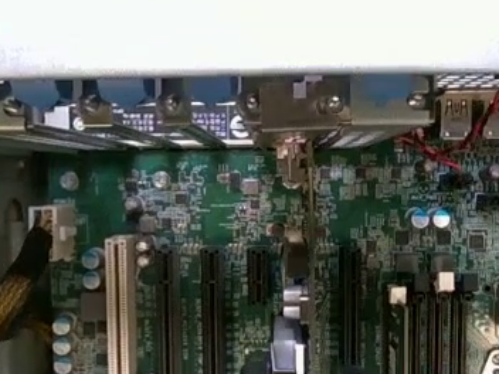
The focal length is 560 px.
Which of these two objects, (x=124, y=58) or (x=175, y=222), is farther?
(x=175, y=222)

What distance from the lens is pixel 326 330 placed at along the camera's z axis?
249 mm

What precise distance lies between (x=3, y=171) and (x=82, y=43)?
15.1 centimetres

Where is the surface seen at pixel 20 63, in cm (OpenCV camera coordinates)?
(-4.0, -2.2, 10.0)

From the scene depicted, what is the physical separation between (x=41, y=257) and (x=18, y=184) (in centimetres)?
5.6

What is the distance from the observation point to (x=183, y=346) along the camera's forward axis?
0.252m

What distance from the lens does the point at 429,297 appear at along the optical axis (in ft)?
0.788

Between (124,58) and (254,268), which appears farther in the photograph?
(254,268)

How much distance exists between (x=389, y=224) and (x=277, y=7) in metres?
0.168

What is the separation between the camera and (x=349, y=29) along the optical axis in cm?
9.8

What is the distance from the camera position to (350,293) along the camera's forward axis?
243mm

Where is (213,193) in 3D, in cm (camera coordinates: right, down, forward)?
(-1.6, 0.3, 25.2)

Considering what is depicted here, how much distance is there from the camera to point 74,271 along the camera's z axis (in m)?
0.255

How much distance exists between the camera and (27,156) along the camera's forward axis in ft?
0.810

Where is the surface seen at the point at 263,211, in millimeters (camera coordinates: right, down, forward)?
(6, 11, 250)

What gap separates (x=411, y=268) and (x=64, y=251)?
0.499ft

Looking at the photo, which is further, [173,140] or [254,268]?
[254,268]

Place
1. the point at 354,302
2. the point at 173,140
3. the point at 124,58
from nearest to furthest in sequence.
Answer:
1. the point at 124,58
2. the point at 173,140
3. the point at 354,302

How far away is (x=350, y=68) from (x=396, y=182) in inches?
6.22

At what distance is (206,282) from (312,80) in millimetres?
135

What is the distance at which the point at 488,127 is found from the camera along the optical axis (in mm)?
230

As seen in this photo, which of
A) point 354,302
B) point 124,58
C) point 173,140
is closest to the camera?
point 124,58

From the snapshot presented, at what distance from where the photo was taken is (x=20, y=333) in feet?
0.779
